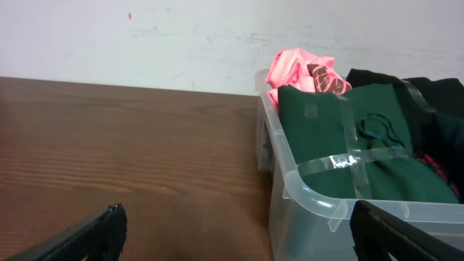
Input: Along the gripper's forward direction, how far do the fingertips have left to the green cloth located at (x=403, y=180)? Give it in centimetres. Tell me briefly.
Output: 8.5 cm in the pointing direction.
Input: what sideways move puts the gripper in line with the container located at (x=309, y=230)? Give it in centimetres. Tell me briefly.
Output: About 6.0 cm to the right, I think.
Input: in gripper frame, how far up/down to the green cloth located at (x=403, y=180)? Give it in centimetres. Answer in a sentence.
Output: It's 5.0 cm down in the gripper's frame.
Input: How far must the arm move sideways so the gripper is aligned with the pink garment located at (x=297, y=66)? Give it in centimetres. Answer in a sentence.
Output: I'd say 9.0 cm to the right.
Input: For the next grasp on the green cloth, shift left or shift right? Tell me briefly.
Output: Right.
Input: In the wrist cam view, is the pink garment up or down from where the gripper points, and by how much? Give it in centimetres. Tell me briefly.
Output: Estimate: 0.9 cm up.
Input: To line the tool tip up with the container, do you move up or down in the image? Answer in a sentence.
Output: Camera frame says down.
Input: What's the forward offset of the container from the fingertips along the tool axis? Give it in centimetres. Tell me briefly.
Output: 5.7 cm more.
